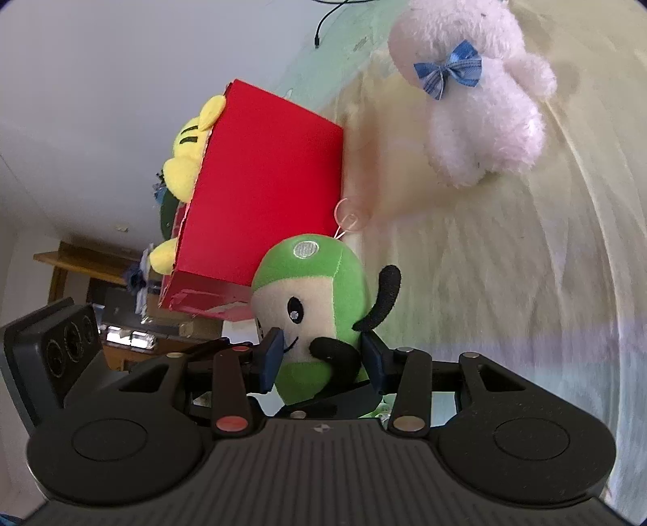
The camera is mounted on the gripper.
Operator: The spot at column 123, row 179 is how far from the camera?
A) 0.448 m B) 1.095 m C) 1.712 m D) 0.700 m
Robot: B
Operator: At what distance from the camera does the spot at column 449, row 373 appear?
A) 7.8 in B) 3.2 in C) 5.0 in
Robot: B
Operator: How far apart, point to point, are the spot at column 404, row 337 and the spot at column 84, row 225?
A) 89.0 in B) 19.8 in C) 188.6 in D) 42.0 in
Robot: A
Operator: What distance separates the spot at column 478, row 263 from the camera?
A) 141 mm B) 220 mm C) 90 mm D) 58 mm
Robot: A
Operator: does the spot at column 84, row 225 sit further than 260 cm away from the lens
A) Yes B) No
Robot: B
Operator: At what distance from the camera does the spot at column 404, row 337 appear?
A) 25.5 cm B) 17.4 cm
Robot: B
